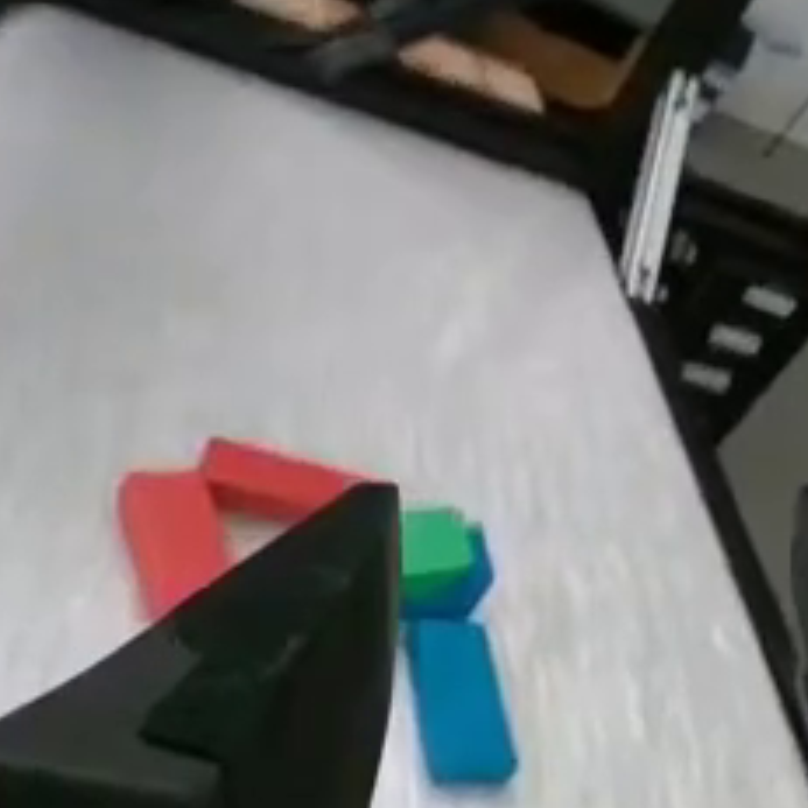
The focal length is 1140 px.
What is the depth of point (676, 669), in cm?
48.9
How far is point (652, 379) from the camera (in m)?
0.66
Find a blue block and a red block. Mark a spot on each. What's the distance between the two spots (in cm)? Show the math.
Blue block: at (449, 655), depth ≈ 41.8 cm
Red block: at (169, 522), depth ≈ 40.4 cm
Offset in the image plane ≈ 11.2 cm
Depth offset = 41.8 - 40.4 = 1.4 cm
Distance = √(offset in the image plane² + depth offset²) = √(11.2² + 1.4²) = 11.3 cm
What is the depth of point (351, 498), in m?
0.10
